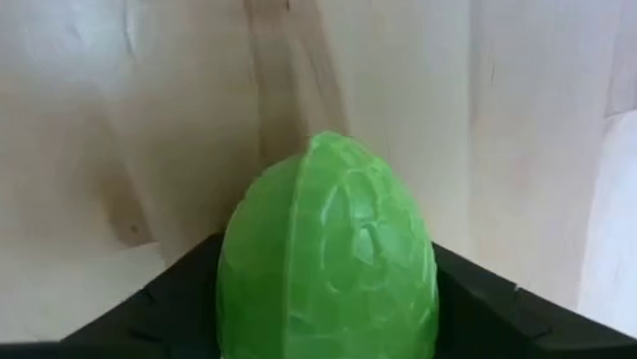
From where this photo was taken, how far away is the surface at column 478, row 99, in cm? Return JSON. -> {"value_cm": 11.5}
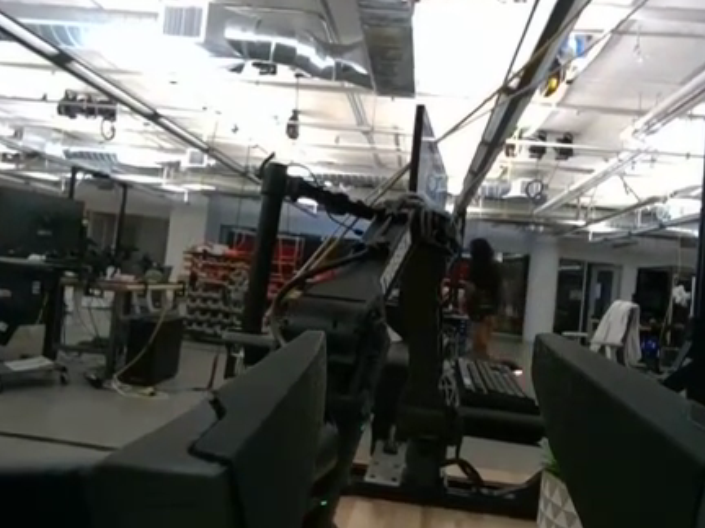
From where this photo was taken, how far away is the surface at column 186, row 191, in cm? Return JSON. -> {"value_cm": 515.0}
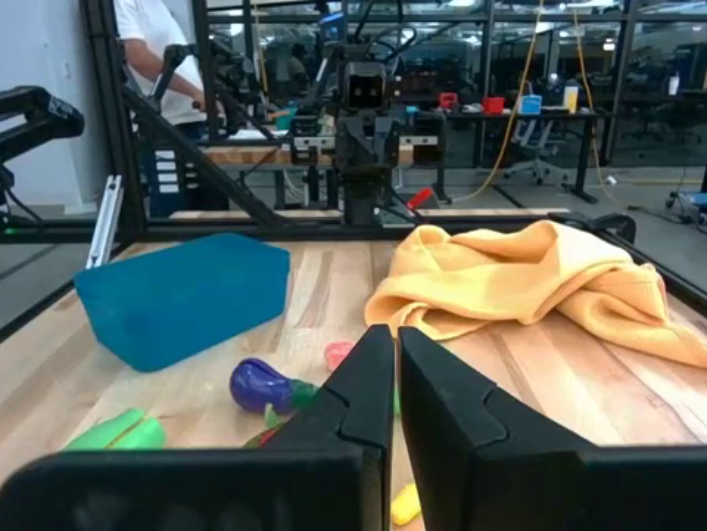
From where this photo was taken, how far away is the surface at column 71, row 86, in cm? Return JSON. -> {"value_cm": 350.2}
